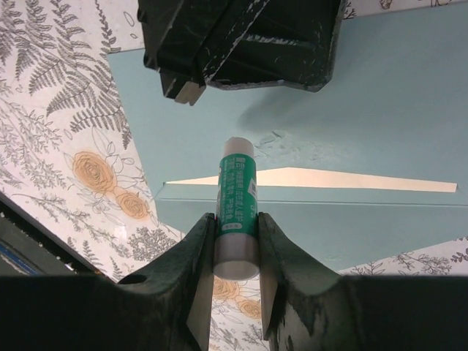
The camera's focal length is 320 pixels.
Determine the physical width of the glue stick seen at (236, 246). Give it in centimeters. Answer in JSON.
Answer:
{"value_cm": 1.8}
Tell me how far into the scene the glue stick seen at (236, 246) sits, measured from the camera. Give it in centimeters. Answer in JSON.
Answer:
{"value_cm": 12.5}
